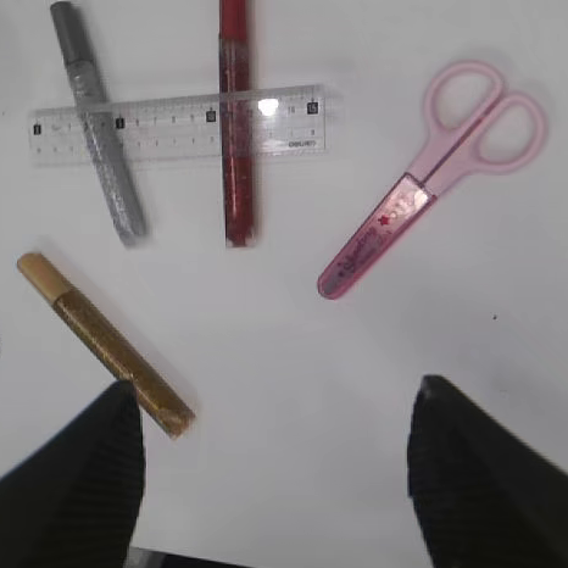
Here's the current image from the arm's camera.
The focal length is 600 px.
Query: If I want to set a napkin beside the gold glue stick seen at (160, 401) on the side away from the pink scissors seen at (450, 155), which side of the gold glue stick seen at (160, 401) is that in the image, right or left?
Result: left
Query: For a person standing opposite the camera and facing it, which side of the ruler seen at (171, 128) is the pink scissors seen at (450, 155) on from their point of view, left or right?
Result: left
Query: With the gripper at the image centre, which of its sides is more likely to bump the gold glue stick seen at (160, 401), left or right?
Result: left
